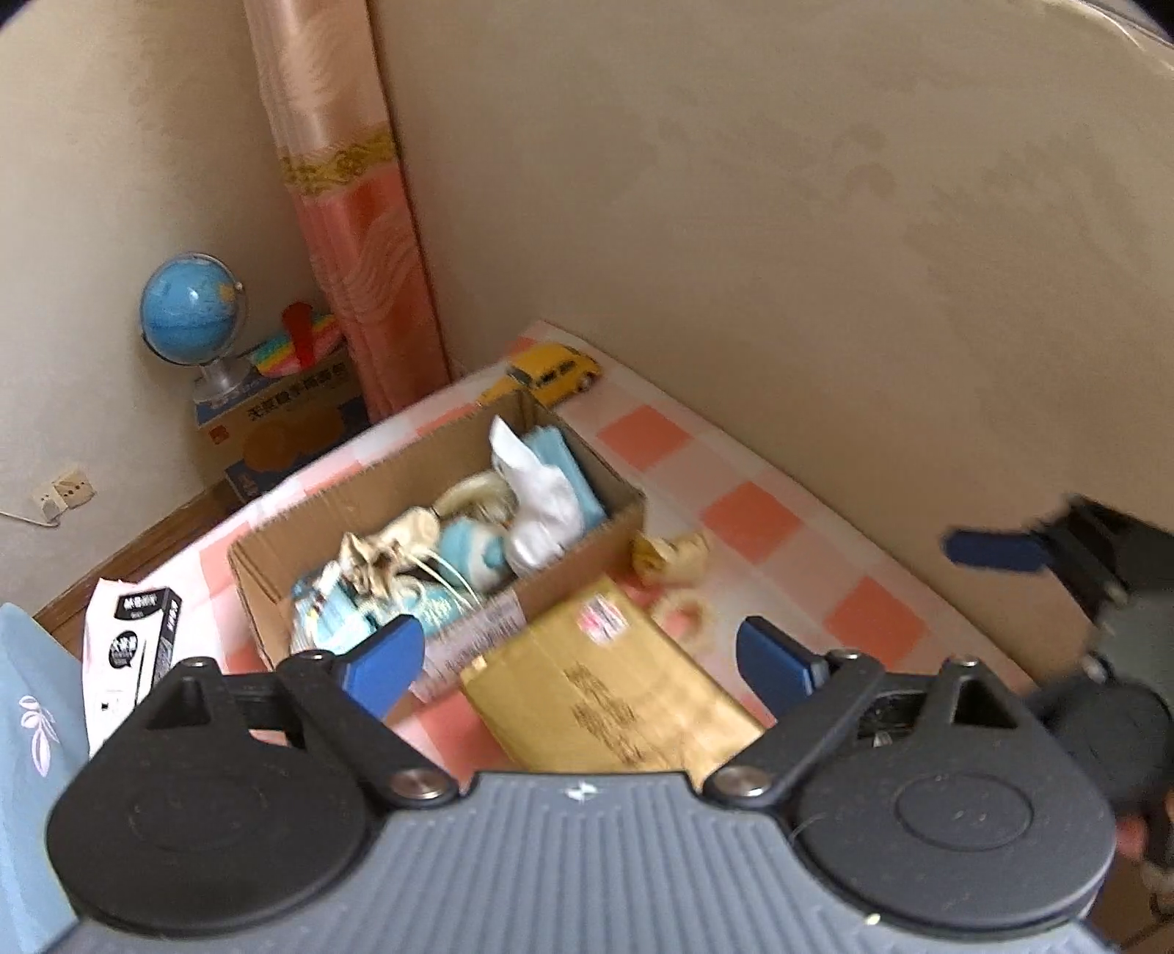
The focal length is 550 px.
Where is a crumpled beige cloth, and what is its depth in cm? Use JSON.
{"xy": [672, 557], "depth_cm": 29.7}
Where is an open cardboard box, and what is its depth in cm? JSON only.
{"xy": [352, 483], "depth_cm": 33.1}
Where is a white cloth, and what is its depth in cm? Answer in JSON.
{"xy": [547, 492], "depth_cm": 28.4}
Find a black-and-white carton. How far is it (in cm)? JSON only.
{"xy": [132, 646], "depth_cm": 30.0}
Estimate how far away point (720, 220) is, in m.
0.32
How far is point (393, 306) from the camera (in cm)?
78.2
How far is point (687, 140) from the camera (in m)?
0.30
